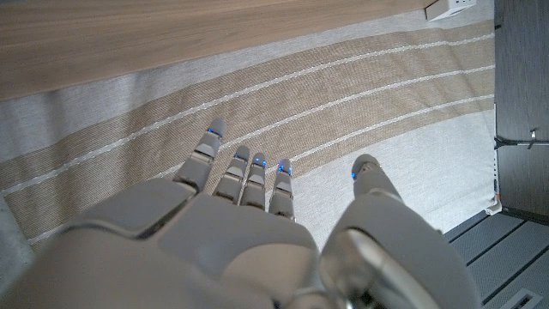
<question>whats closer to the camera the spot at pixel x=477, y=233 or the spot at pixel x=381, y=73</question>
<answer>The spot at pixel x=381, y=73 is the nearer one.</answer>
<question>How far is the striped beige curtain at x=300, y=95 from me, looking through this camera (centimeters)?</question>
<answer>Close to 56.7 centimetres.</answer>
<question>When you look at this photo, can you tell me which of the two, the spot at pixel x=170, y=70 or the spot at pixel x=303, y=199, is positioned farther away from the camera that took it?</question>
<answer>The spot at pixel x=303, y=199 sits farther back.</answer>
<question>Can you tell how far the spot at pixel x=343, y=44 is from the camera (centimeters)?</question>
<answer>Close to 59.1 centimetres.</answer>
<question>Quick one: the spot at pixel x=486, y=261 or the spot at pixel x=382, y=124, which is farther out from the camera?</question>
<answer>The spot at pixel x=486, y=261 is the more distant one.</answer>
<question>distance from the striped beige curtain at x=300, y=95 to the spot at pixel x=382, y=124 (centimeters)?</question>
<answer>My estimate is 31.4 centimetres.</answer>
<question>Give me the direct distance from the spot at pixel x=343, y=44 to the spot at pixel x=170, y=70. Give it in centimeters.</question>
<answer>I'd say 50.1 centimetres.</answer>
